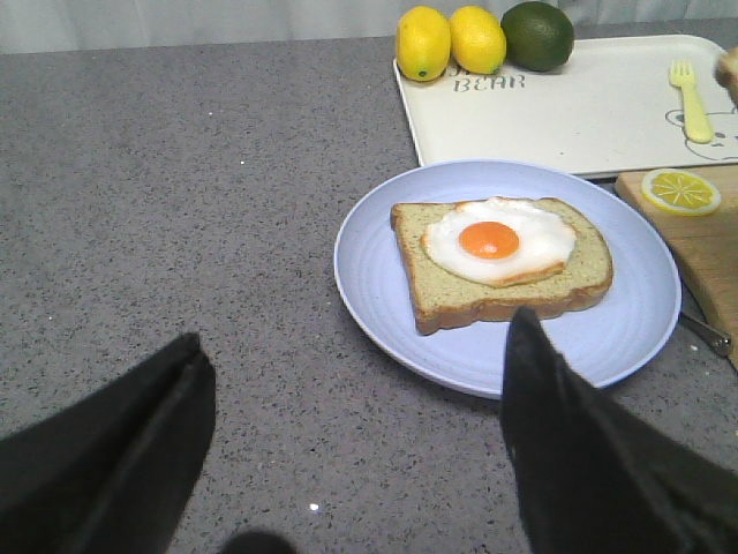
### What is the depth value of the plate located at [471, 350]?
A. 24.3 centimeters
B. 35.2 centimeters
B.

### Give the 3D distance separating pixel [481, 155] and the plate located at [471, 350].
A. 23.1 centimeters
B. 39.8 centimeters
A.

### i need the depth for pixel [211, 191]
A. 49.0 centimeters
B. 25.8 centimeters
A.

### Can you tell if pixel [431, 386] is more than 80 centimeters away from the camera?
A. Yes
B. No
B.

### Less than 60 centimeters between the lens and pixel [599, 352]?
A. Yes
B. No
A.

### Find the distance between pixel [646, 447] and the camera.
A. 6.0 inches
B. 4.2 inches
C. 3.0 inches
C.

